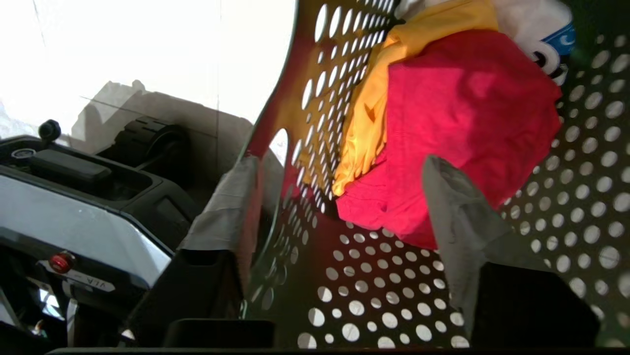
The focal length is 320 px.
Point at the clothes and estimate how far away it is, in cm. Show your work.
Location: (443, 123)
Endpoints: (387, 112), (531, 169)
Size in the image = √((531 - 387)² + (169 - 112)²) = 155 px
Actual size ≈ 17.3 cm
Distance from the camera = focal length × actual size / size in the image = 320 × 17.3 / 155 = 35.7 cm
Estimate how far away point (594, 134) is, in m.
0.283
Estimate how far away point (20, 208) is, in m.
0.401
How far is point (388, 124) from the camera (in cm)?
33.6
